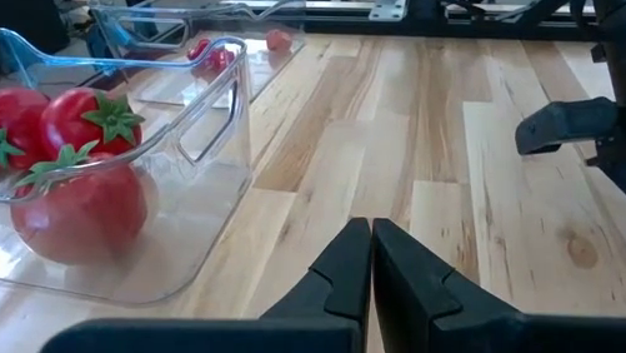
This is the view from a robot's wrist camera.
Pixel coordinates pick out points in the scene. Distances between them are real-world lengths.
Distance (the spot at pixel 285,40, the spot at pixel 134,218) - 37 cm
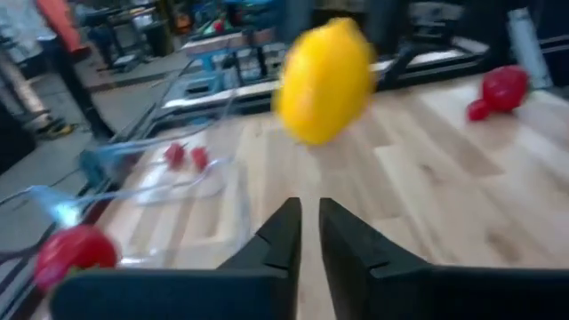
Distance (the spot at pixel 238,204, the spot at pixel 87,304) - 35 cm
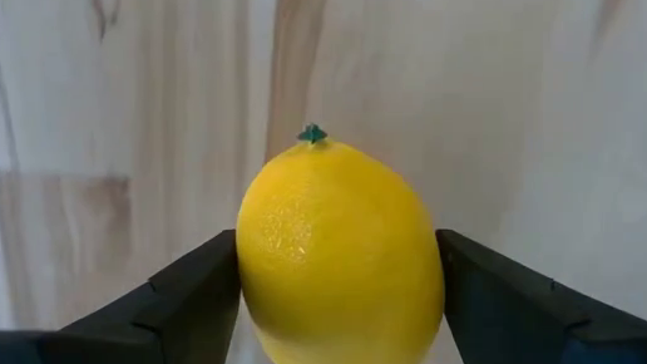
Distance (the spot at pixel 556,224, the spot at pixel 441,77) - 7 cm
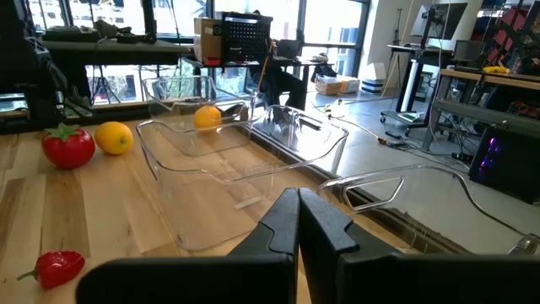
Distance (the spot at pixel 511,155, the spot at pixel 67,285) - 294 cm
